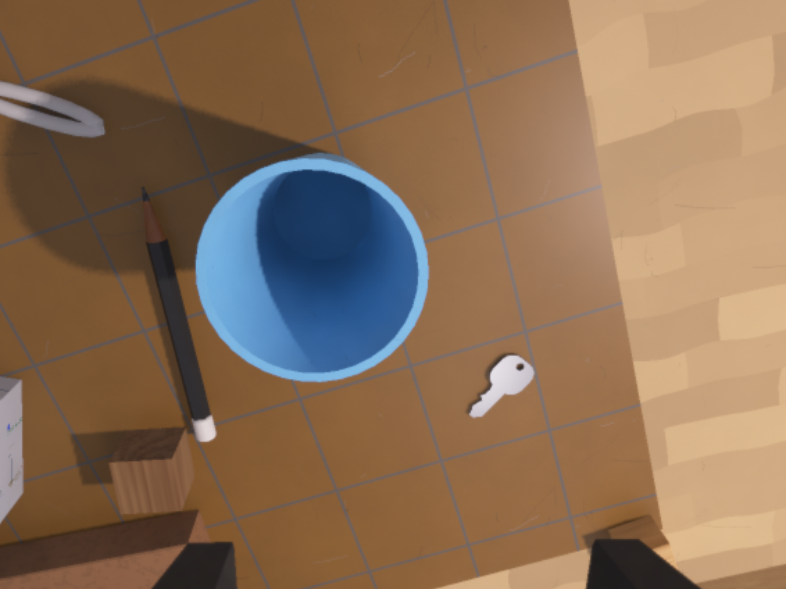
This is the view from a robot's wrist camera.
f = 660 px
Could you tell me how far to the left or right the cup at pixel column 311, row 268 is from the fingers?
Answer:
Left 2.5 centimeters
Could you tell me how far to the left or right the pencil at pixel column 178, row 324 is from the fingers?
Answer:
Left 8.6 centimeters
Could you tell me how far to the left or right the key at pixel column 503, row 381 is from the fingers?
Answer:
Right 6.5 centimeters
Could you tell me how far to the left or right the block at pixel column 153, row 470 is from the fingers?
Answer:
Left 9.9 centimeters
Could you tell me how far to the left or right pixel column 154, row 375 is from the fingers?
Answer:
Left 10.3 centimeters
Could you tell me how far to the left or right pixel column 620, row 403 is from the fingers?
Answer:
Right 12.5 centimeters
